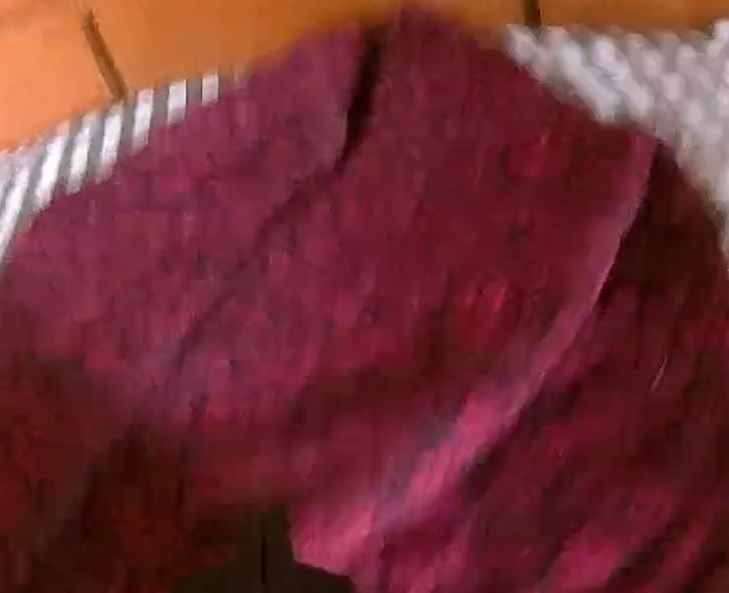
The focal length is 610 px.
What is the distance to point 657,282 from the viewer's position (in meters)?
0.226

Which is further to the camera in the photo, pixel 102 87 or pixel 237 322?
pixel 102 87

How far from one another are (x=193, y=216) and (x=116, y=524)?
15.8cm

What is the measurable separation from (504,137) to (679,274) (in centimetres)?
11.8

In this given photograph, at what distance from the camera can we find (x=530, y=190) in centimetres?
27.0

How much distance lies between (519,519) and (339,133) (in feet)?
0.795

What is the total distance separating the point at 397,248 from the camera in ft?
0.860

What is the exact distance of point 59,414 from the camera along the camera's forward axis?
210 millimetres

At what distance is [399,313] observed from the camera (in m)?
0.236

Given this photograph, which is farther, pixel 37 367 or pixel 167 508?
pixel 37 367

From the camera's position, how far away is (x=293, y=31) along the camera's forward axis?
0.504 metres

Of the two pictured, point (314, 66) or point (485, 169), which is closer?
point (485, 169)

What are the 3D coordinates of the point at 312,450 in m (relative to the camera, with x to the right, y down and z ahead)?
(-0.017, 0.050, 0.194)

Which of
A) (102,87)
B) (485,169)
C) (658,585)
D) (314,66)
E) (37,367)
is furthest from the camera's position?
(102,87)

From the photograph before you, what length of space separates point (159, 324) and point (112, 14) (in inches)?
14.55

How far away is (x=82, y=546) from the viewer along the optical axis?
173 mm

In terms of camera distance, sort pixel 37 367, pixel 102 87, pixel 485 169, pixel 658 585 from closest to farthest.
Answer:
pixel 658 585, pixel 37 367, pixel 485 169, pixel 102 87

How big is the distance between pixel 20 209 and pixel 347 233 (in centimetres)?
30.1

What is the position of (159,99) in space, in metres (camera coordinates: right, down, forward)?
(-0.168, -0.173, 0.483)

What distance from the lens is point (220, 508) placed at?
181 mm

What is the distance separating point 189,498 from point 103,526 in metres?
0.032

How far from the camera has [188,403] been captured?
21.3 centimetres

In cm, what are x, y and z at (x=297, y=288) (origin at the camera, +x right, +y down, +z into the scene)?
(-2.7, -0.3, 24.9)
